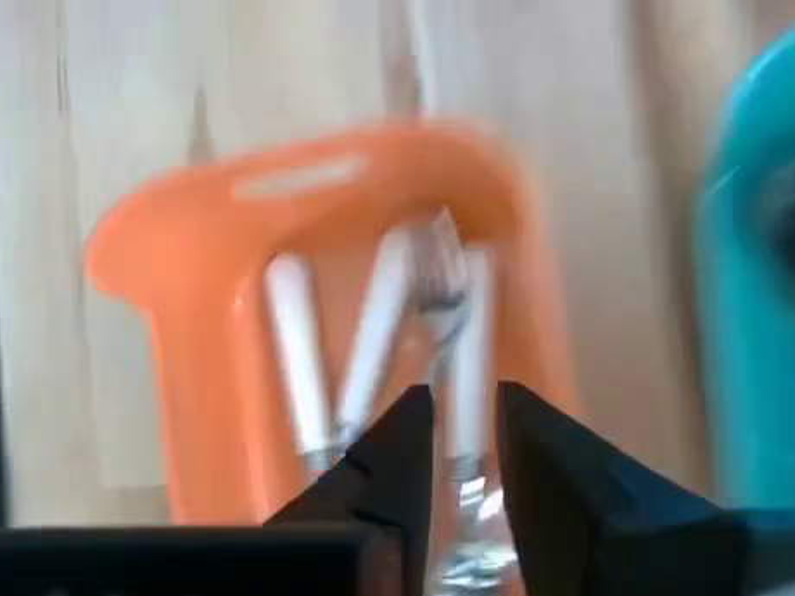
Operator: How far are the tips of the gripper jaws from the red bin at 177,361? Use mm.
Robot: 143 mm
Operator: Is 53 mm more than the distance from the fingertips to the white-handled fork at 457,374? Yes or no?
Robot: no
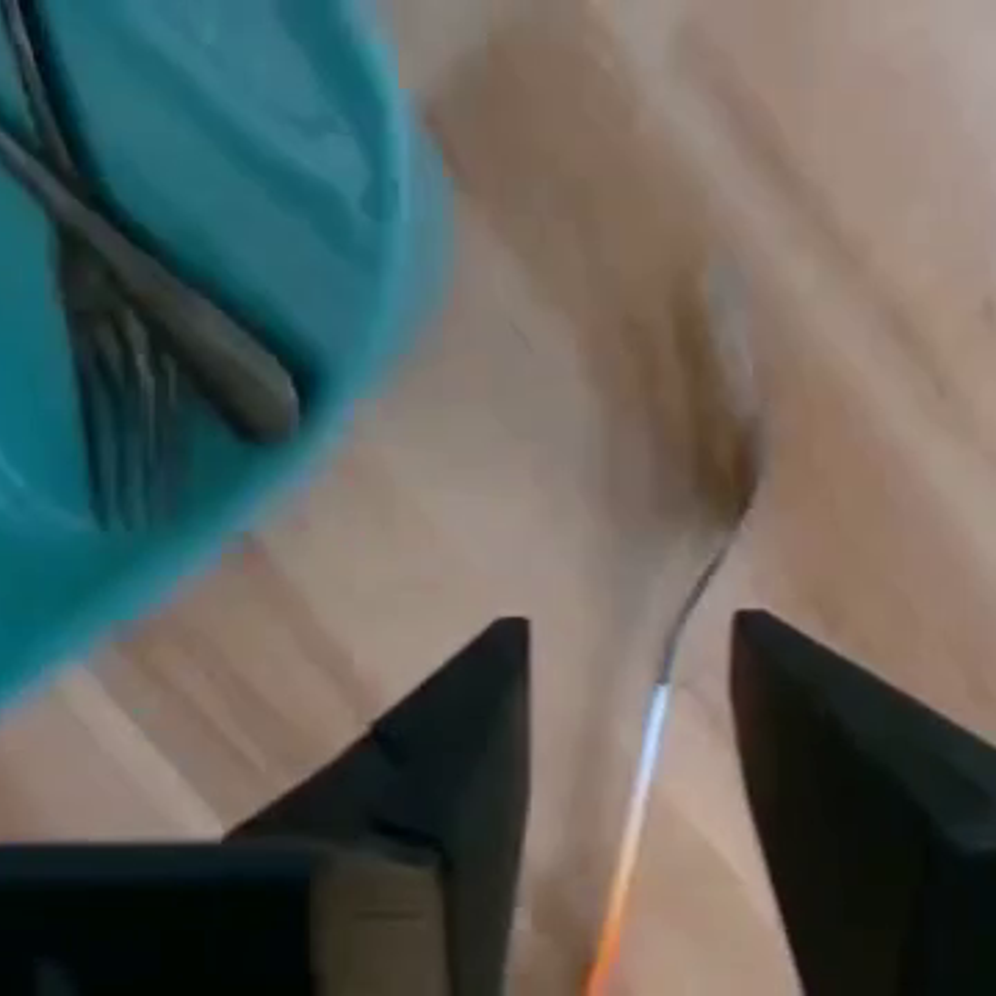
Operator: How far are the tips of the gripper jaws from the red-orange handle at 607,950? Use mm.
Robot: 121 mm
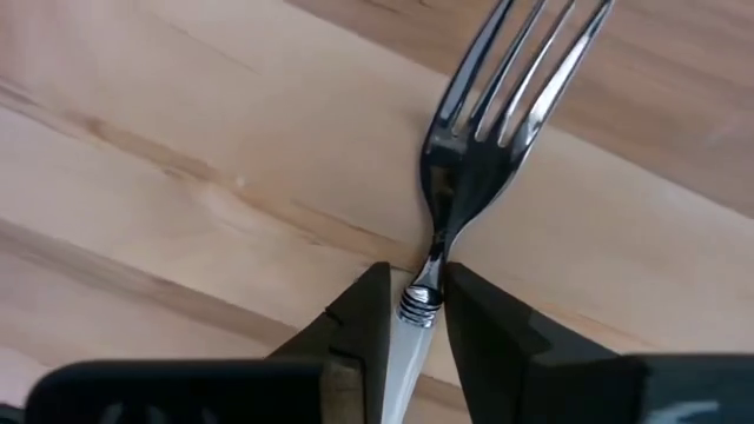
Operator: How far are the tips of the gripper jaws from the white-handled fork at 454,201? Use mm.
Robot: 29 mm
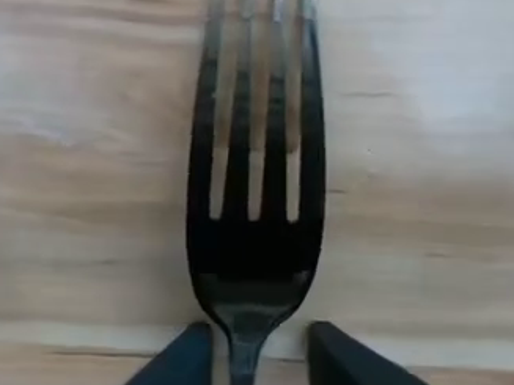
Operator: How far are the tips of the gripper jaws from the lone black fork at 250,222? Use mm.
Robot: 34 mm
